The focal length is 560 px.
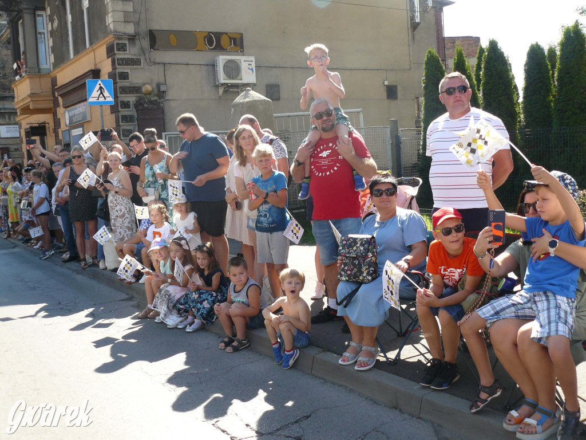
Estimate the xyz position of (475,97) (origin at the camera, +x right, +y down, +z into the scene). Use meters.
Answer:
(4.74, -3.17, 14.62)

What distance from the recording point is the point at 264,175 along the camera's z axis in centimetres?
596

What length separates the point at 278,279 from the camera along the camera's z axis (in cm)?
629

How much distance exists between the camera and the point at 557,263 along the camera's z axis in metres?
3.45

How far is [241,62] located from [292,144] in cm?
422

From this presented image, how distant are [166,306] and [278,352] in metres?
2.11

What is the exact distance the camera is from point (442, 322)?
154 inches

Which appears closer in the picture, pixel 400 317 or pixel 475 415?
pixel 475 415

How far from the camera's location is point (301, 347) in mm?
5039

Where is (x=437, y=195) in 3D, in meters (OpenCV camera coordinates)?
(1.25, -0.22, 4.89)

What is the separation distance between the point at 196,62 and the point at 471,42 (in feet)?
83.7

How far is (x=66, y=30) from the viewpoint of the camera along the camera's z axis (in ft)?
63.7

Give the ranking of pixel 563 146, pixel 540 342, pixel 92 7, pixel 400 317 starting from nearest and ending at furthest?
pixel 540 342, pixel 400 317, pixel 563 146, pixel 92 7

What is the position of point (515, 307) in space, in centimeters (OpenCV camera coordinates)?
(138, 54, 350)

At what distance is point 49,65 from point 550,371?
22.8m

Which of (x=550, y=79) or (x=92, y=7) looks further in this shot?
(x=92, y=7)

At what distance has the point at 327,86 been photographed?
6.67 metres

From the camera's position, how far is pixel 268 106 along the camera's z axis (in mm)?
11484

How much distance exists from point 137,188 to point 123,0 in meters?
8.67

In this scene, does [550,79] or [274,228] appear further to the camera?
[550,79]

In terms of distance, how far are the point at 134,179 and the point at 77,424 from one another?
18.6 ft

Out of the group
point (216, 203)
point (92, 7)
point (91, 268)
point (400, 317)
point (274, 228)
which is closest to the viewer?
point (400, 317)

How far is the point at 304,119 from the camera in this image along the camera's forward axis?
14.6 m
